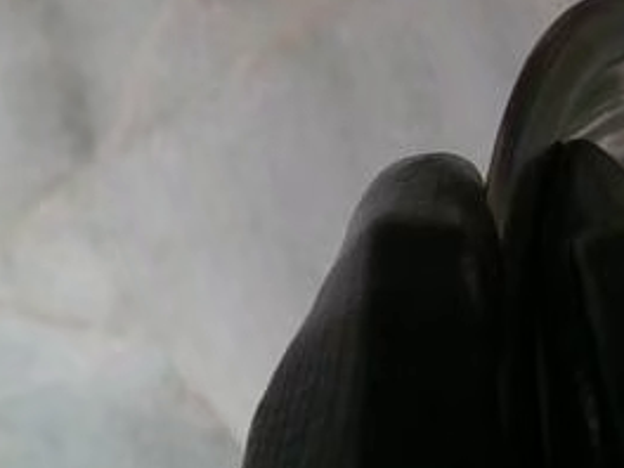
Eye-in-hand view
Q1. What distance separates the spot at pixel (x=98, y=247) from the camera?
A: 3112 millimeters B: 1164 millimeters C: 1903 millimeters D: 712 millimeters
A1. D: 712 millimeters

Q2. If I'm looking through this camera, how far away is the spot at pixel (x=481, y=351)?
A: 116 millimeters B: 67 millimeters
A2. B: 67 millimeters

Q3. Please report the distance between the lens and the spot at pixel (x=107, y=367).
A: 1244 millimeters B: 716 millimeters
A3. B: 716 millimeters

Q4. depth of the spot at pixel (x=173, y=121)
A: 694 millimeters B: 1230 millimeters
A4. A: 694 millimeters

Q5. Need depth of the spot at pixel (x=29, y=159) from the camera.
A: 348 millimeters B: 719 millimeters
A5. B: 719 millimeters

